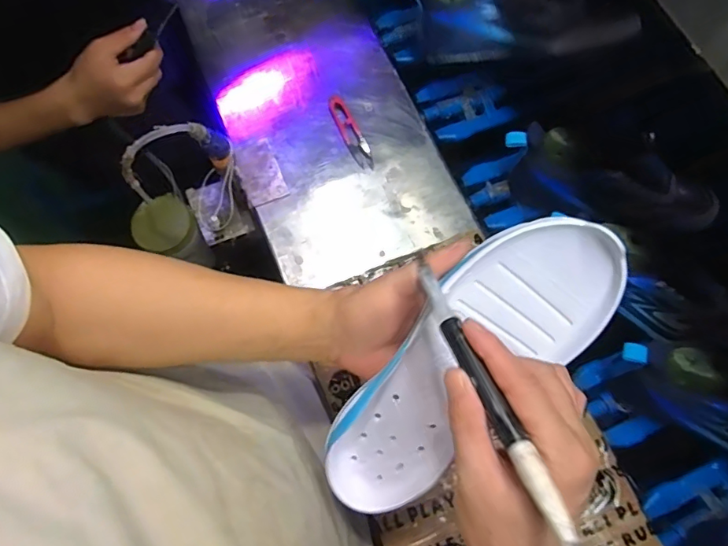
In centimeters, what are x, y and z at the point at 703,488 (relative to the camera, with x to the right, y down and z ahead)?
(35.5, 22.6, 53.3)

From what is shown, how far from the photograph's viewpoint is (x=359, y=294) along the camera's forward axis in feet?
1.223

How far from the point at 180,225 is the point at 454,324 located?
45.0cm

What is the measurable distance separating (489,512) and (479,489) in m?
0.012

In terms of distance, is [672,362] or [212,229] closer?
[672,362]

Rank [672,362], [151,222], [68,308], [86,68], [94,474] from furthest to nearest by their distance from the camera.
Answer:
[151,222]
[86,68]
[672,362]
[68,308]
[94,474]

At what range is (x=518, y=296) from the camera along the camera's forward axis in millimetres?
358

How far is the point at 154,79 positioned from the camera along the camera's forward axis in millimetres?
590

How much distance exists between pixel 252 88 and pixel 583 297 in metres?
0.903

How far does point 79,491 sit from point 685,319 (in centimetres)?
57.8

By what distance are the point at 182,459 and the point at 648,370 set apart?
0.432 meters

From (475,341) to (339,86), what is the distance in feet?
1.539

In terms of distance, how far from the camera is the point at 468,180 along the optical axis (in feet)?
2.145

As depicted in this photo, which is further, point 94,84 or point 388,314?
point 94,84

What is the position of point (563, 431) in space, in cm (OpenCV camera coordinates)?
(10.3, 8.2, 26.4)

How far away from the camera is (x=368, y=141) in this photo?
63.5 cm

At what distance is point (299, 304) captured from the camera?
0.391 metres

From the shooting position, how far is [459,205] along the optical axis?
0.596 meters

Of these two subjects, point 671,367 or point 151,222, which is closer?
point 671,367

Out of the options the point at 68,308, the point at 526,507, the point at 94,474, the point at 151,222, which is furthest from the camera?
the point at 151,222

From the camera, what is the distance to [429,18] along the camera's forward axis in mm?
610

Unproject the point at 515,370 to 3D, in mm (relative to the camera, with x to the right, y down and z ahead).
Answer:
(82, 53, 278)

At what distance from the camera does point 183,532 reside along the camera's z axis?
0.864ft
